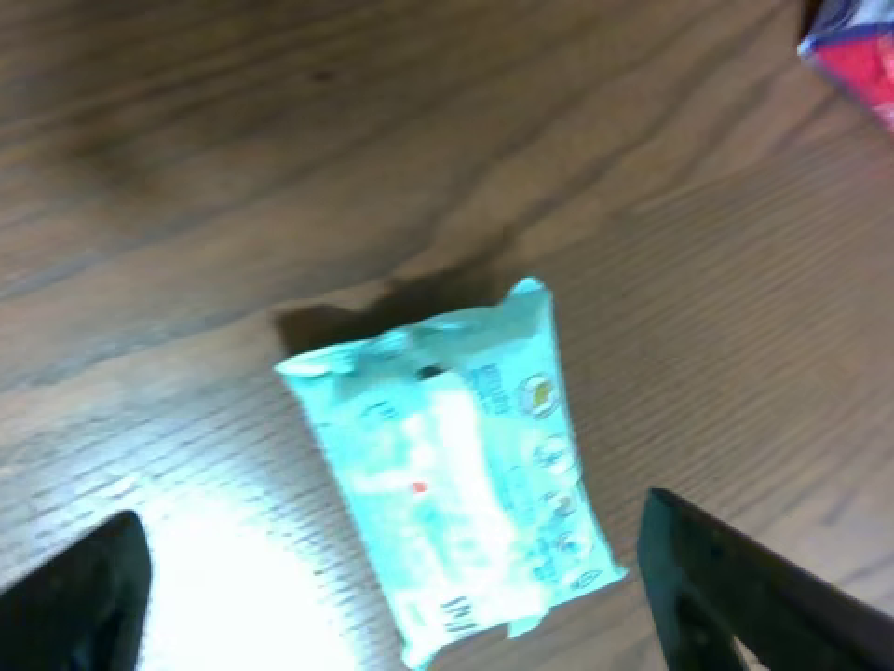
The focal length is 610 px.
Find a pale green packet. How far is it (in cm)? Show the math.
Location: (431, 399)
Opposite edges: (353, 513), (571, 440)
Span in pixels = √((571 - 353)² + (513 - 440)²) = 230 px
True span ≈ 7.0 cm
Depth = focal length × true span / span in pixels = 610 × 7.0 / 230 = 18.6 cm
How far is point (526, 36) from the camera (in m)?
0.19
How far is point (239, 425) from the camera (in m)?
0.19
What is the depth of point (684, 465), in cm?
24.9
